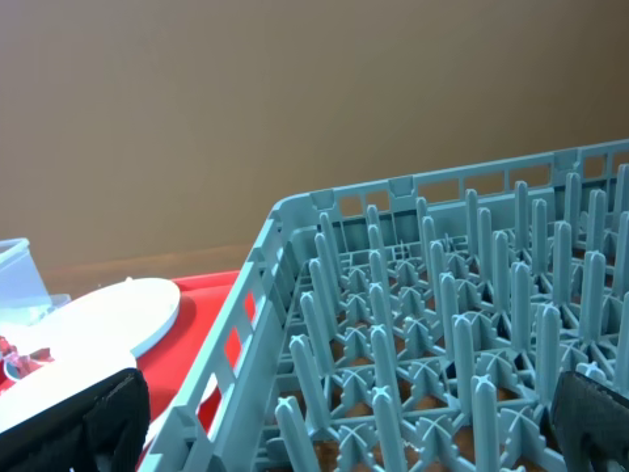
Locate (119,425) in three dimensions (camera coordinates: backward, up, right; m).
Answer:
(-0.087, -0.037, -0.038)

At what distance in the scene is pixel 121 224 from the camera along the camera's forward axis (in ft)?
2.32

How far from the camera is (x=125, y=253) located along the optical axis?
0.73m

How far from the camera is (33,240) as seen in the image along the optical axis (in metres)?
0.75

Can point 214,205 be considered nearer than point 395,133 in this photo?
No

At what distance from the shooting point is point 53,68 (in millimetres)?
621

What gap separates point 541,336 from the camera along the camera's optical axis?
259 millimetres

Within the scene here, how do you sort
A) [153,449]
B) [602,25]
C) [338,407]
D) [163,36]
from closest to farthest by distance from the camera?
[153,449] → [338,407] → [602,25] → [163,36]

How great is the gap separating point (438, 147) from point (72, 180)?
556mm

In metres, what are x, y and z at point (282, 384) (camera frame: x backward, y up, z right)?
(-0.355, -0.123, -0.026)

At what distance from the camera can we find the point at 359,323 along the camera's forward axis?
0.41 metres

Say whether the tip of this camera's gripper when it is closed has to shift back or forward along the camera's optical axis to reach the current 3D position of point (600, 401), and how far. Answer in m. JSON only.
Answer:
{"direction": "back", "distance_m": 0.021}

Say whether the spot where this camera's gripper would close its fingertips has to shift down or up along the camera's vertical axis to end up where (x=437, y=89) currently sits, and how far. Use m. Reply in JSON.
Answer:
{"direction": "up", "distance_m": 0.227}

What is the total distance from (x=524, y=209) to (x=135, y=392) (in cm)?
44.9

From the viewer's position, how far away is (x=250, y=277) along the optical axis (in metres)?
0.36

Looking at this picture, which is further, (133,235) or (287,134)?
(133,235)

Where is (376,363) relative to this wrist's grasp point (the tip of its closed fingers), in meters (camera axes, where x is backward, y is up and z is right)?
(-0.223, -0.062, 0.039)

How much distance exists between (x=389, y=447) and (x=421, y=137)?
43.2 centimetres

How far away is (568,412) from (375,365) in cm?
24.5

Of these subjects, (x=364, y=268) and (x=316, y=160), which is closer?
(x=364, y=268)

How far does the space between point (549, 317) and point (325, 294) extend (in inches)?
7.18

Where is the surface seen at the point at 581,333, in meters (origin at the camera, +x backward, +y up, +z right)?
(-0.316, -0.077, 0.210)

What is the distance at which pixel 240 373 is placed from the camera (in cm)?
29.9

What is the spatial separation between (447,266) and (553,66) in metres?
0.31

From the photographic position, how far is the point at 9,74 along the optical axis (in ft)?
2.08

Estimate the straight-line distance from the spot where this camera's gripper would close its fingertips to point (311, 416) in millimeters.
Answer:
224

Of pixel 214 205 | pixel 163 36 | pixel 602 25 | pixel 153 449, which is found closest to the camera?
pixel 153 449
